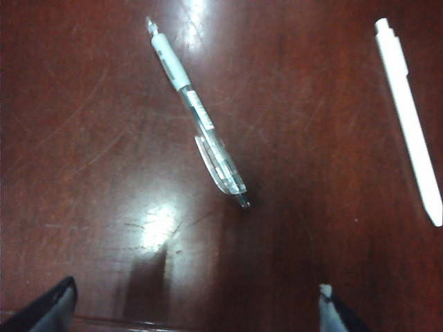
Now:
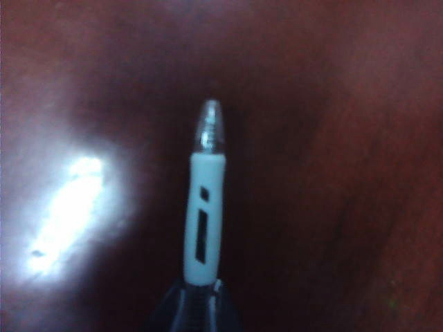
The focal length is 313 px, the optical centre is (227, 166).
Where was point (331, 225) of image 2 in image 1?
[279, 42]
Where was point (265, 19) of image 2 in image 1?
out of view
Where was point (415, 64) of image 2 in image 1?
out of view
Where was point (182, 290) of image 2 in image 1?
on the gripper
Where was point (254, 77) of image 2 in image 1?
out of view
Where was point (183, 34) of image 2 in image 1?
out of view
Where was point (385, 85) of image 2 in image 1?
out of view
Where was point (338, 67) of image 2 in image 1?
out of view
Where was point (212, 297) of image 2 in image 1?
on the gripper
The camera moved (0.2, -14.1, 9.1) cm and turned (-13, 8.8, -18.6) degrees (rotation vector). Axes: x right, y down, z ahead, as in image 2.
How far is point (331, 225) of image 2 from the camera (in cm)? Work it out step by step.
Match in image 1: (279, 42)
Lens distortion: small
With the camera's turn undone = (279, 42) rotated by (13, -8.8, 18.6) degrees = (287, -26)
Disparity in y = -26 - 225 = -251 px
Pixels from centre = -26 - 166 = -192 px
Depth = (focal length × move down - pixels from centre × move ahead) / disparity = (313 × (-14.1) - (-192) × 9.1) / (-251) = (-4413.3 - (-1747.2)) / (-251) = -2666.1 / (-251) = 10.6 cm
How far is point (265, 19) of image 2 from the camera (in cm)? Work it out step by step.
Match in image 1: out of view, so can't triangulate
Depth ≈ 9.7 cm
